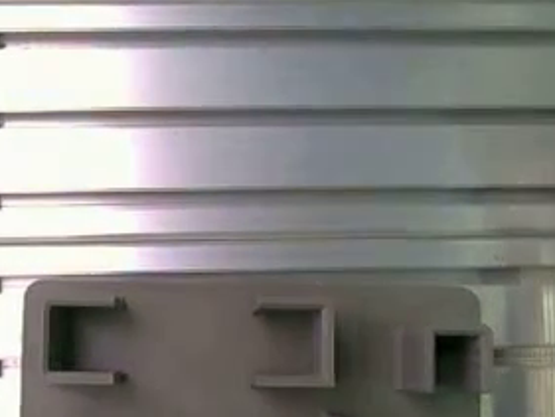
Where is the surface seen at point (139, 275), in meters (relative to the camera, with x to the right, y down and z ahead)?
(-0.067, 0.032, 0.375)

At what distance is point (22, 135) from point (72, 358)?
111 millimetres

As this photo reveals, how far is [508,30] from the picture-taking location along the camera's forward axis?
415mm

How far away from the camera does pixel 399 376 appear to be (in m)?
0.37

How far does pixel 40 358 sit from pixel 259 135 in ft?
0.50

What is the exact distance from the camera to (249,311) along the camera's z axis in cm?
36.9

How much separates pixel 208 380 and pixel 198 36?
0.552ft

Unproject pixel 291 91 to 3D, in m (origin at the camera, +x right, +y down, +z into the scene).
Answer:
(0.006, -0.056, 0.397)

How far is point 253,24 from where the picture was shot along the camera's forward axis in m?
0.40

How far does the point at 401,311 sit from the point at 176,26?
0.18m

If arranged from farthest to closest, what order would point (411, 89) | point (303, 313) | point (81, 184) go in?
1. point (411, 89)
2. point (81, 184)
3. point (303, 313)

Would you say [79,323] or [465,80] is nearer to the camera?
[79,323]

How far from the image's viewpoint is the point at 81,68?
38.9cm

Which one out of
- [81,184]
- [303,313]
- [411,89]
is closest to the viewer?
[303,313]

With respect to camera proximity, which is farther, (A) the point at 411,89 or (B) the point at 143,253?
(A) the point at 411,89

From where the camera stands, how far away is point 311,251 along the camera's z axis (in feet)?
1.26

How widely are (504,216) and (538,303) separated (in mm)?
46

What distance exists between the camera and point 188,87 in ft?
1.29

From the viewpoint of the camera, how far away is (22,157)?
14.87 inches

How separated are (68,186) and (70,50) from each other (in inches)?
2.67

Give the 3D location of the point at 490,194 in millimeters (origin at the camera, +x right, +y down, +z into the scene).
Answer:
(104, -6, 400)

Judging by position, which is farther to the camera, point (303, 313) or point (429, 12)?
point (429, 12)

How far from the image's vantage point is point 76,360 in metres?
0.36
